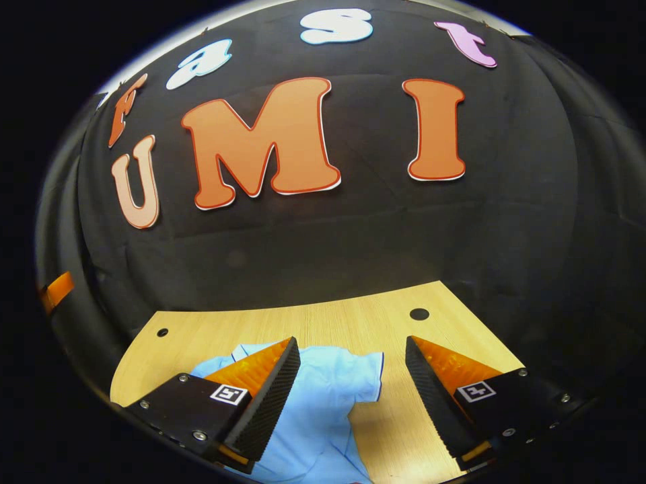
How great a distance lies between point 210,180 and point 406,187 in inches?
18.56

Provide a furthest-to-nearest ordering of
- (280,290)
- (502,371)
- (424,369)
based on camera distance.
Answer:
1. (280,290)
2. (502,371)
3. (424,369)

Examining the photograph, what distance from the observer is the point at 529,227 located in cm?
40.2

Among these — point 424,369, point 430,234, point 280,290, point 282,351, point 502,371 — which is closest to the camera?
point 424,369

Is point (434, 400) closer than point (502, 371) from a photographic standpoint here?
Yes

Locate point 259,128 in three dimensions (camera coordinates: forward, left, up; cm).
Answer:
(40.4, 14.8, 28.2)

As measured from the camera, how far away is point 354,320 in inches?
20.99

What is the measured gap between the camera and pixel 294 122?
1.321ft

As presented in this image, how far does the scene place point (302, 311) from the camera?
24.25 inches

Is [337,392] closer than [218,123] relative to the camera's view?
Yes

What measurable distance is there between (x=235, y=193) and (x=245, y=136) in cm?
15.5

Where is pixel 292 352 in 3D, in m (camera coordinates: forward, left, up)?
(0.131, 0.023, -0.086)

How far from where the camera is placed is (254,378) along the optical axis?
8.7cm

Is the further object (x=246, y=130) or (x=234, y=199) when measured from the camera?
(x=234, y=199)

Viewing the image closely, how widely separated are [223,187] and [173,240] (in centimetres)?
25.5

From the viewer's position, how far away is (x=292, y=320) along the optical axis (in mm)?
574

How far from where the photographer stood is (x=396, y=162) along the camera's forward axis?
454mm

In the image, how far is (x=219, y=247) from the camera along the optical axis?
1.773 ft

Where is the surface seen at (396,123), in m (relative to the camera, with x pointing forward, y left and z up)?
(0.409, -0.160, 0.315)

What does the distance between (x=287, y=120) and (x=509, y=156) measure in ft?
2.02

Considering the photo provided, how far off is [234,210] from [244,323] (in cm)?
37.7

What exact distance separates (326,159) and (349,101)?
16.8 centimetres

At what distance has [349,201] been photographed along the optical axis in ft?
1.63
